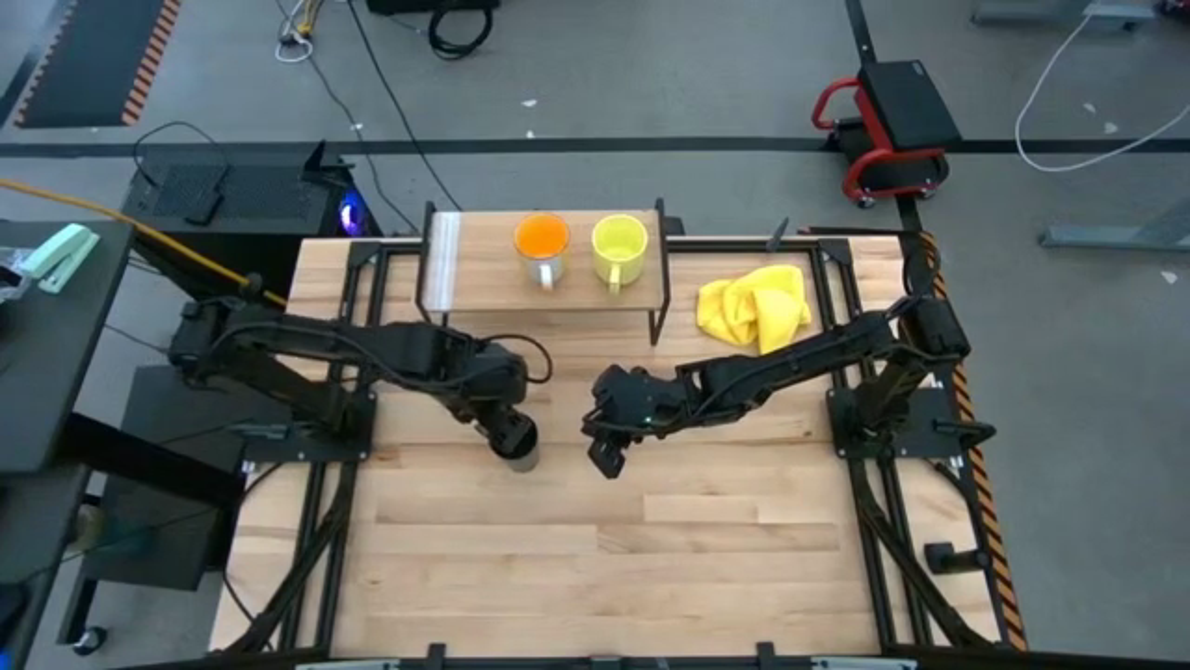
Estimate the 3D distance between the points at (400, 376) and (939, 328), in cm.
61.9
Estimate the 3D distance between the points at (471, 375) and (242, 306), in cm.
26.1
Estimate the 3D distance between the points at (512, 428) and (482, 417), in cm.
5.7
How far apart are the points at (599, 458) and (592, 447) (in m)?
0.018
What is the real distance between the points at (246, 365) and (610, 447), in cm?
47.5
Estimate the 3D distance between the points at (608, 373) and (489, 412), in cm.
17.6
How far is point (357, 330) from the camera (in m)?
0.678
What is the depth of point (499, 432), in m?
0.807
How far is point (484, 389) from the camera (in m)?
0.725
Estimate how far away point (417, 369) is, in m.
0.669
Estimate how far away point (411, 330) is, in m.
0.687
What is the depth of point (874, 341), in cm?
65.7
